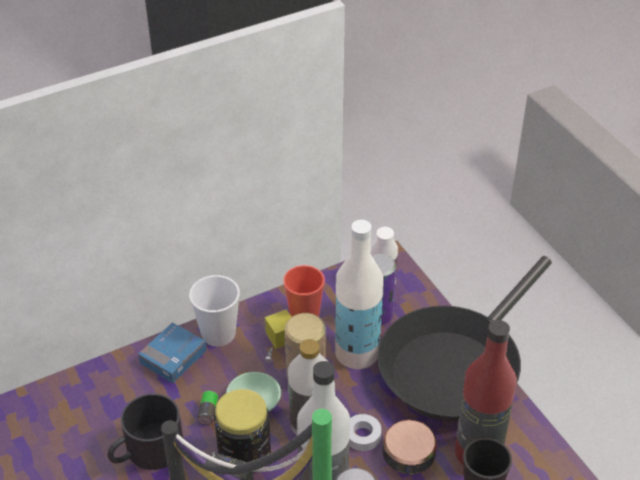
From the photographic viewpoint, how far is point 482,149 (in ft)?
12.190

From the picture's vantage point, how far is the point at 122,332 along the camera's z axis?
2.289 metres

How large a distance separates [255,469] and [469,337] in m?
0.590

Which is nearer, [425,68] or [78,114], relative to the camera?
[78,114]

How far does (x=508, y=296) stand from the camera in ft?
6.450

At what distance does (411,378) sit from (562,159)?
4.771 ft

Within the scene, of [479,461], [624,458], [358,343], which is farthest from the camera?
[624,458]

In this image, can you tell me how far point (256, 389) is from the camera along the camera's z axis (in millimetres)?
1883

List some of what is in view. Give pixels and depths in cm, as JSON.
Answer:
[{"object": "can", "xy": [409, 447], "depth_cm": 176.1}]

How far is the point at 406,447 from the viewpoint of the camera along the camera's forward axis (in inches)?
69.35

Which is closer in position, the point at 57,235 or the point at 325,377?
the point at 325,377

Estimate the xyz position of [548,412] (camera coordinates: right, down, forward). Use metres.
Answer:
(0.600, 0.453, 2.945)

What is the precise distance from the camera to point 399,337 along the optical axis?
1.942 m

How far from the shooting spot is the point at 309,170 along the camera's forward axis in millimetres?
2256

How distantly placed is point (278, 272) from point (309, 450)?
1.019 meters

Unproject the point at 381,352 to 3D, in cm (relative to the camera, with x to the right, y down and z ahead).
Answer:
(10.4, 19.0, 189.4)

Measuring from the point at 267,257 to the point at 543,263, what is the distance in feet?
2.049

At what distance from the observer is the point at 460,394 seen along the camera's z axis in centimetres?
187.5
